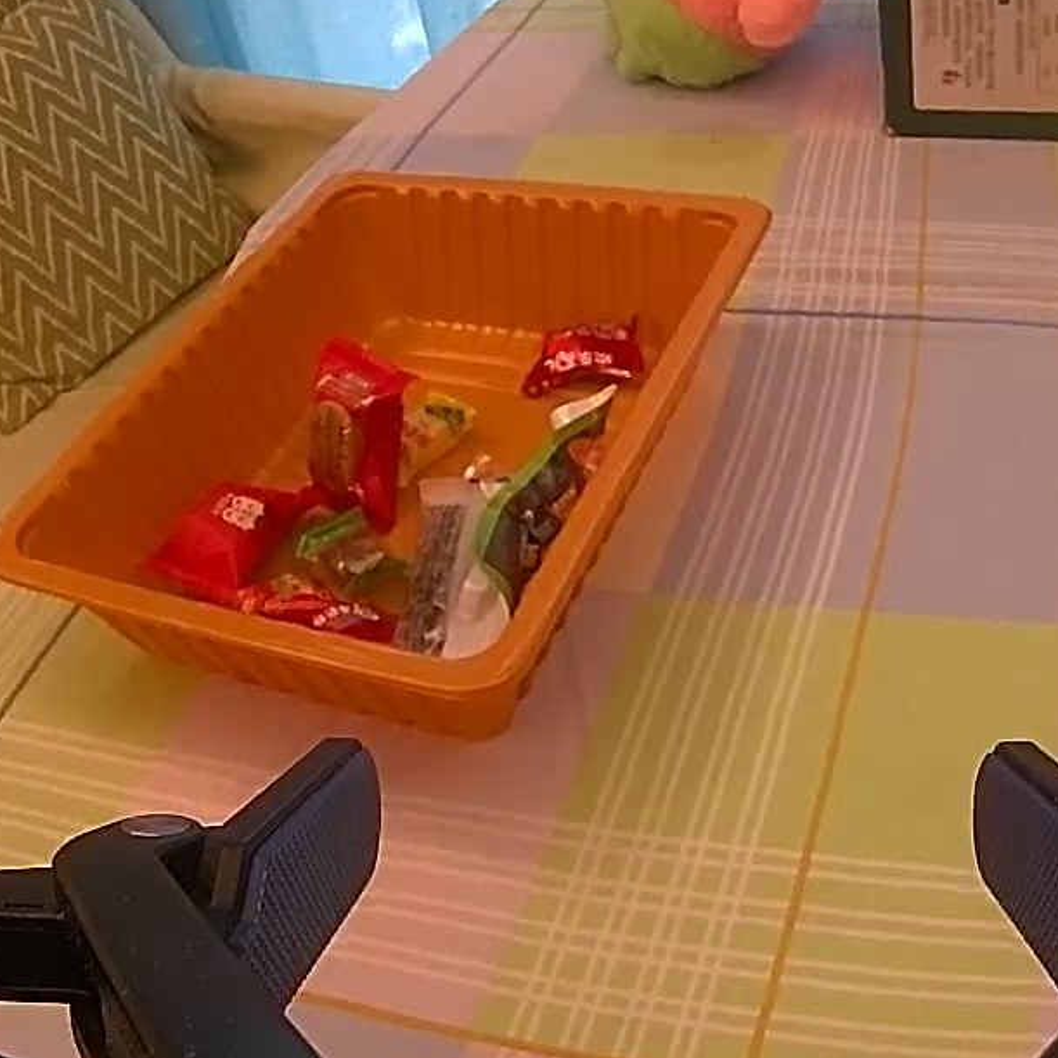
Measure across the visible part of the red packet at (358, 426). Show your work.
True span ≈ 6.0 cm
Edges: (348, 505), (368, 351)
Apparent span = √((368 - 348)² + (505 - 351)²) = 155 px
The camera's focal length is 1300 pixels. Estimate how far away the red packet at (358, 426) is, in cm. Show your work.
Depth = focal length × true span / apparent span = 1300 × 6.0 / 155 = 50.3 cm
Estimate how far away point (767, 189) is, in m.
0.671
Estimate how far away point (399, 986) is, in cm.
34.5
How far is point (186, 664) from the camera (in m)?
0.445
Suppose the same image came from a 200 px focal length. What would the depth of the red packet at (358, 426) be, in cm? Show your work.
Depth = focal length × true span / apparent span = 200 × 6.0 / 155 = 7.7 cm
